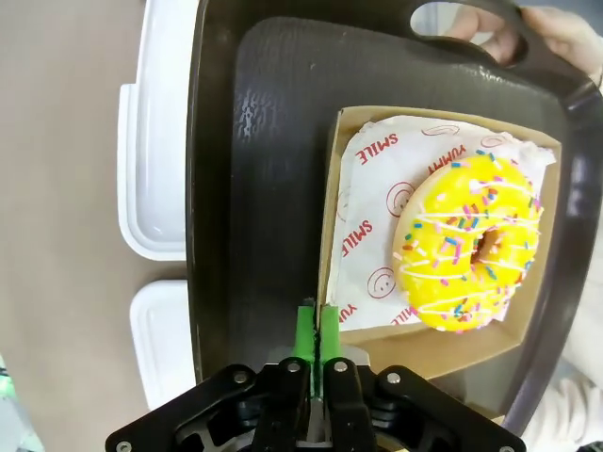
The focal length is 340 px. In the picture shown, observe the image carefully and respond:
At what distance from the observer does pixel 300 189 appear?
0.176 meters

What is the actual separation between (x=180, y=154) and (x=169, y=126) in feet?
0.106

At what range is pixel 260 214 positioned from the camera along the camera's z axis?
0.572 feet

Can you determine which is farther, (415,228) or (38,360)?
(38,360)

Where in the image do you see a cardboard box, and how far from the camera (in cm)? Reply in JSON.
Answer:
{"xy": [353, 188], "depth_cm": 15.7}

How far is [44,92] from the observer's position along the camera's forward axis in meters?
0.280

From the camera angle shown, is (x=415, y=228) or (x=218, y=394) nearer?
(x=218, y=394)

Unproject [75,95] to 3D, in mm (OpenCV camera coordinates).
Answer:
(-246, -150, 292)

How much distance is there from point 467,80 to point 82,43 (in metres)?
0.375

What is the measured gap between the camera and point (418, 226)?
156 mm

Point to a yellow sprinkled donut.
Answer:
(468, 243)

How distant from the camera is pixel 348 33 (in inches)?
6.29

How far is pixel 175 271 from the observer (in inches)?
14.50

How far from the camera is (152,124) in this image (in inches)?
12.50

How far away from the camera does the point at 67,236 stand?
1.075ft

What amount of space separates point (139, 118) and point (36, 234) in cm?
19.0

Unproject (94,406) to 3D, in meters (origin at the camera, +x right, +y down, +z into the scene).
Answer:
(-0.300, 0.249, 0.386)

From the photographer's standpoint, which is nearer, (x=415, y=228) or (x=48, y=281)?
(x=415, y=228)

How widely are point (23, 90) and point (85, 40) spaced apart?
95 mm
